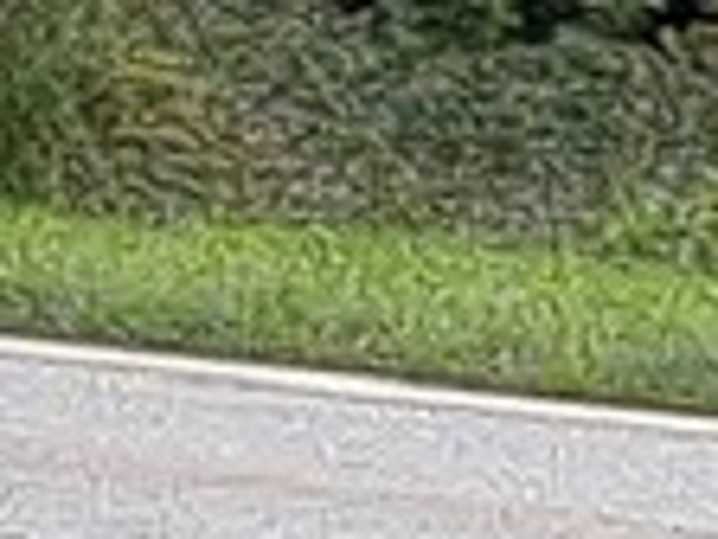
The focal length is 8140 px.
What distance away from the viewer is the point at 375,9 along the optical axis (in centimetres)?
5335

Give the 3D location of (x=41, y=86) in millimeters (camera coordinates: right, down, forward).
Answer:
(-1033, -595, 26496)

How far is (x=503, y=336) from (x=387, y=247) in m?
3.91

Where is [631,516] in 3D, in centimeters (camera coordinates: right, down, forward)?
(52, 47, 1562)

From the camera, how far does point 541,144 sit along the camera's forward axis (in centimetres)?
3540

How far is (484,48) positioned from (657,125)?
59.4 feet

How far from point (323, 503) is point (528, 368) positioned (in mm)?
2570

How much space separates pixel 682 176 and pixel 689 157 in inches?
70.9

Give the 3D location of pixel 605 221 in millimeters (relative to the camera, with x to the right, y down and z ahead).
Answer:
(773, -151, 25478)

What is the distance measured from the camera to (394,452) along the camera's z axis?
16.7 m

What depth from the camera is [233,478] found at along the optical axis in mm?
16206

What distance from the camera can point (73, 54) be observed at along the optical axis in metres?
26.6

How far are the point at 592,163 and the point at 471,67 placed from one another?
12.5 m

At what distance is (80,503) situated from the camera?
1567cm

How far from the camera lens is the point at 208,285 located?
20.2m

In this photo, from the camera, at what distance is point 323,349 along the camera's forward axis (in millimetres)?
18689

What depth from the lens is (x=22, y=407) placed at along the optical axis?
694 inches
